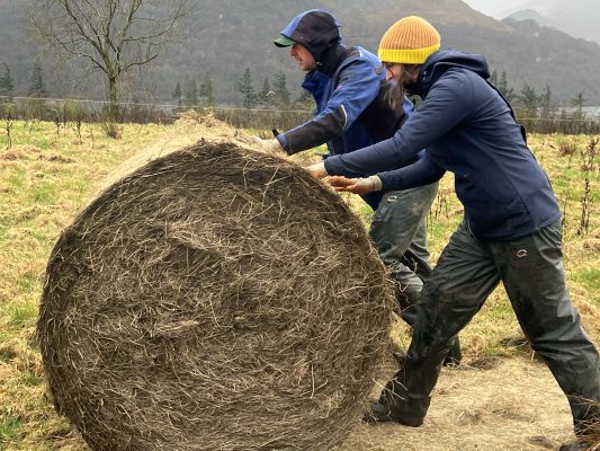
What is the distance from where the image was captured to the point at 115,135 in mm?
17293

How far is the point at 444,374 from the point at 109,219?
9.15 ft

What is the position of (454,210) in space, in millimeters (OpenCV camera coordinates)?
(2318, -228, 10143)

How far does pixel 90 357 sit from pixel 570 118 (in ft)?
82.4

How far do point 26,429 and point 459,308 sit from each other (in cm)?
244

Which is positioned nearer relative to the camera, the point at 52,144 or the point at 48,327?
the point at 48,327

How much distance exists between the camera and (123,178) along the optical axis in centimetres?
316

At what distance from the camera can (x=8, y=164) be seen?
37.6 feet

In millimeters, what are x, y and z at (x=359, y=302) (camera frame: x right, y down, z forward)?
(306, 396, 3458)

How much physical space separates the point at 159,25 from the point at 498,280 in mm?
33246

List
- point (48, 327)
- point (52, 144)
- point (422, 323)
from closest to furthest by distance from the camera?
point (48, 327), point (422, 323), point (52, 144)

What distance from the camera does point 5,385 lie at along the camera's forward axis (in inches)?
159

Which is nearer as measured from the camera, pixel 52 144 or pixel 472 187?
pixel 472 187

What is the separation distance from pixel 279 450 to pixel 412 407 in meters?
0.95

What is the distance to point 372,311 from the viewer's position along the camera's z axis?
3.48m

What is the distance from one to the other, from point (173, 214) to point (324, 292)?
0.85 metres

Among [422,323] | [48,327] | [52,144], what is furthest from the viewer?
[52,144]

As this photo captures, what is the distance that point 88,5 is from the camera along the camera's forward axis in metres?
32.1

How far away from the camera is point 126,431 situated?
3.23 m

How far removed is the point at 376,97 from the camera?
4.27m

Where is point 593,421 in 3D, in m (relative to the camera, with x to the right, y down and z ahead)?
(1.47, 0.98, 3.38)

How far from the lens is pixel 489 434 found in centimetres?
394
